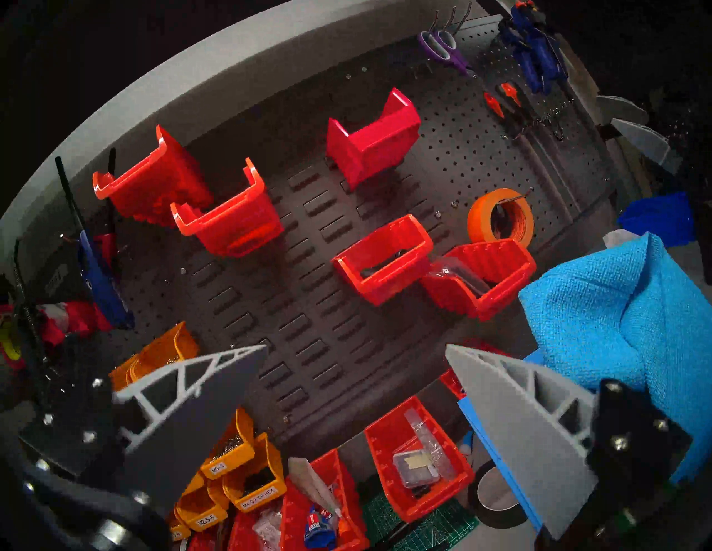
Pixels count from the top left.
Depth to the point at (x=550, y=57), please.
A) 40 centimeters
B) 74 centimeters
A) 40 centimeters
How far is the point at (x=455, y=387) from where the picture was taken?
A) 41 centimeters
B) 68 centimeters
A) 41 centimeters
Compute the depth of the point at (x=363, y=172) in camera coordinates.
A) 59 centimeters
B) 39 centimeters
B) 39 centimeters
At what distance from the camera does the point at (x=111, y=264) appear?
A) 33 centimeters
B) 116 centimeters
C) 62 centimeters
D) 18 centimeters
A) 33 centimeters
